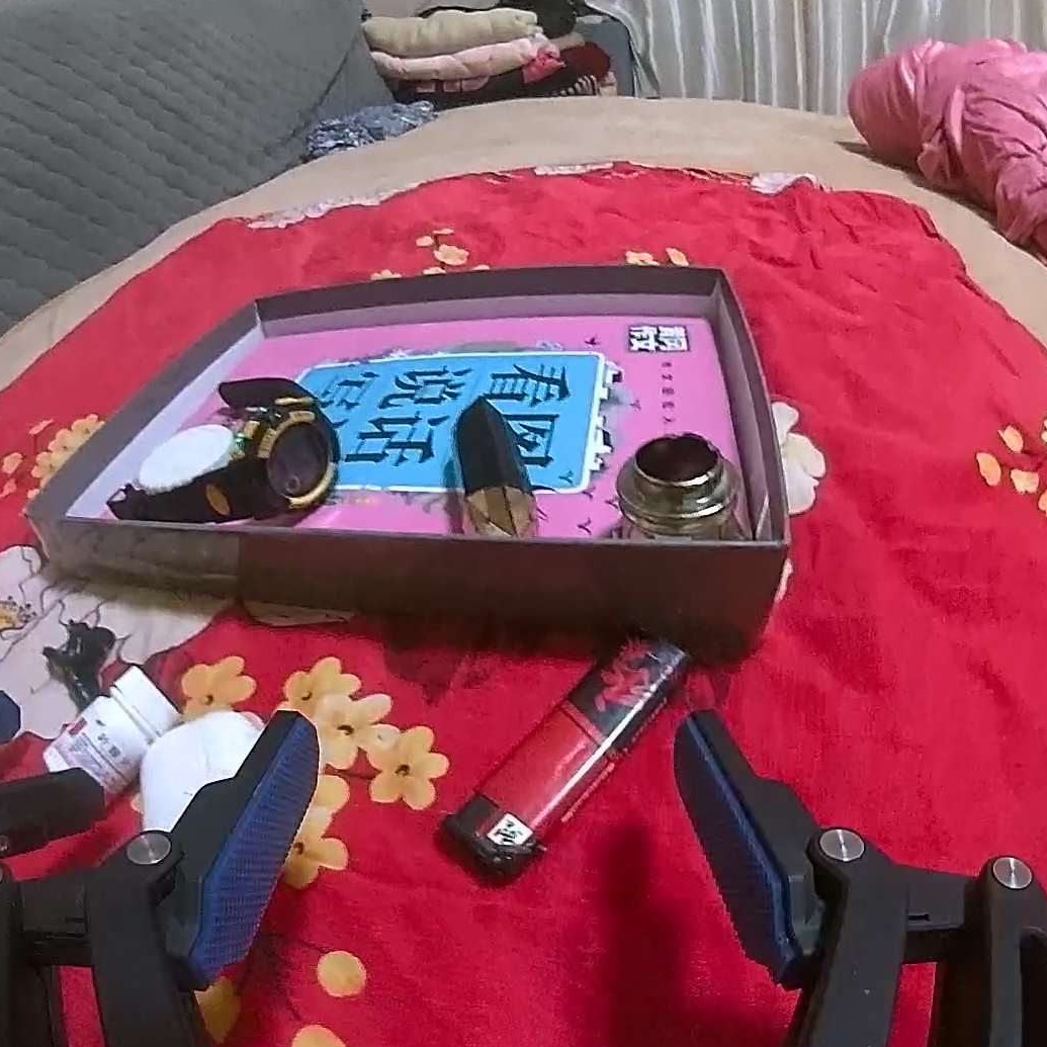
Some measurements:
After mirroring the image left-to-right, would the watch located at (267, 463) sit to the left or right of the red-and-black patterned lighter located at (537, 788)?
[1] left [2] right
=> 2
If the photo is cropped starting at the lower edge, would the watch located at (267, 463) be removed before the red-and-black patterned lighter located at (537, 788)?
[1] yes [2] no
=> 2
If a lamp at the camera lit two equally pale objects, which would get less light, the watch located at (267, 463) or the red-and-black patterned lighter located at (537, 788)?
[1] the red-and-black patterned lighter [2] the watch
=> 2
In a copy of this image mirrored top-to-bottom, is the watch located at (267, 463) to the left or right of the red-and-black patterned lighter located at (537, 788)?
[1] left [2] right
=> 1
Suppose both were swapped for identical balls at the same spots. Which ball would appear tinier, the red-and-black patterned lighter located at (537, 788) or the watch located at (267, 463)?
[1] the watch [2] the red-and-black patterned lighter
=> 1
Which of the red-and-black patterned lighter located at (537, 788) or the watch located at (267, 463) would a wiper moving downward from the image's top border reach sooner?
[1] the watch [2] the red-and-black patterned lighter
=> 1
